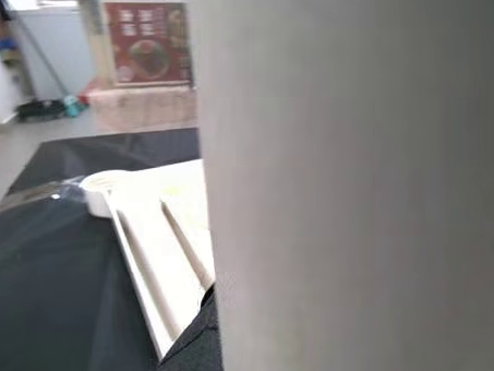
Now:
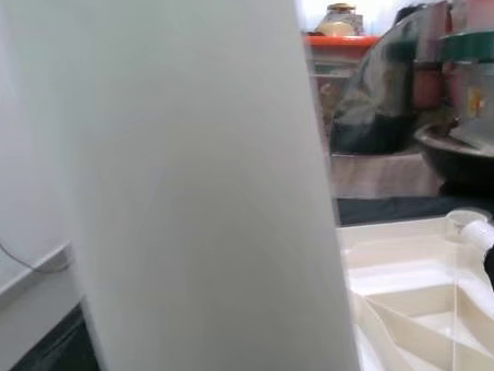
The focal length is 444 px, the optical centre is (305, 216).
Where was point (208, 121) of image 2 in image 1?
out of view
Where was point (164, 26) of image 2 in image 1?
out of view
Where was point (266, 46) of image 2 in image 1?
out of view
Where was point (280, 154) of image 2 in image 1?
out of view
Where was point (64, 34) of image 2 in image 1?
out of view
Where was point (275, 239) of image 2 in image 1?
out of view
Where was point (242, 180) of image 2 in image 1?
out of view
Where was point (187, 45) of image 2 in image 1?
out of view
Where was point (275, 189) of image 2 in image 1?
out of view
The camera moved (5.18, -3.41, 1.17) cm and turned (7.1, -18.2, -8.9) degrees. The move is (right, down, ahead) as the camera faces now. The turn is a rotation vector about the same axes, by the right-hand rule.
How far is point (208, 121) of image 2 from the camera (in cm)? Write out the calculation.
Same point in image 1: out of view, so can't triangulate
Depth by eye ≈ 4.7 cm
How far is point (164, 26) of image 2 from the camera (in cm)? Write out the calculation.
Same point in image 1: out of view, so can't triangulate
Depth by eye ≈ 4.5 cm
